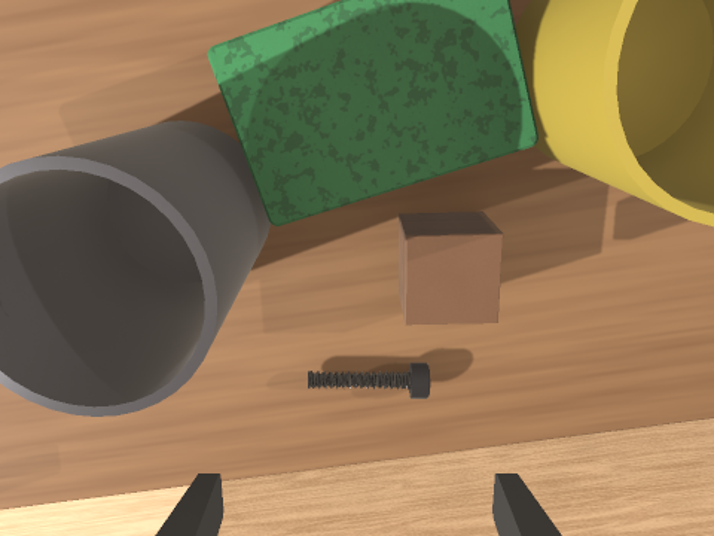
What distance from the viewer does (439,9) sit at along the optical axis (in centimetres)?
17.3

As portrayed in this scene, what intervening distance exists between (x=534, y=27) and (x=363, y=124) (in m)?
0.063

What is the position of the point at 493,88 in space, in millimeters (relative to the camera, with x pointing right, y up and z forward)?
(42, 56, 181)

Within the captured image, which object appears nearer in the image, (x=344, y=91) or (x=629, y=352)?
(x=344, y=91)

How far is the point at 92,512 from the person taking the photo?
1.136m

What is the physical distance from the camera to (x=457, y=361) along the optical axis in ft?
0.833

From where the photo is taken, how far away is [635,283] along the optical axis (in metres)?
0.243

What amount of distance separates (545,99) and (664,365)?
0.145 m

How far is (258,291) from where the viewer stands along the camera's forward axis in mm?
243

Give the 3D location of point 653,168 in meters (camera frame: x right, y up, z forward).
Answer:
(0.102, 0.034, 0.202)

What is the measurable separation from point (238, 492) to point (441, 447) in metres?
0.612

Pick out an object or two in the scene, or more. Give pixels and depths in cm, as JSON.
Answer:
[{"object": "mug", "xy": [100, 267], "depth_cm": 21.0}, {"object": "bolt", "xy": [390, 378], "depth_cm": 24.6}, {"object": "block", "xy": [449, 268], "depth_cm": 20.5}, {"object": "sponge", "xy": [374, 99], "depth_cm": 18.2}]

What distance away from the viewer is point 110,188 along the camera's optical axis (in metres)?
0.225

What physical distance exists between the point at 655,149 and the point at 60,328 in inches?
8.49

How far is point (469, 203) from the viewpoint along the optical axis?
0.232 metres

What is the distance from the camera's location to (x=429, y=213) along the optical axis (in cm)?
23.1

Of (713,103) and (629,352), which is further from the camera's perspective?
(629,352)

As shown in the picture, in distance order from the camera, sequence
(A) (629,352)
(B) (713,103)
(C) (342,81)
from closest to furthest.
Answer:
(C) (342,81), (B) (713,103), (A) (629,352)
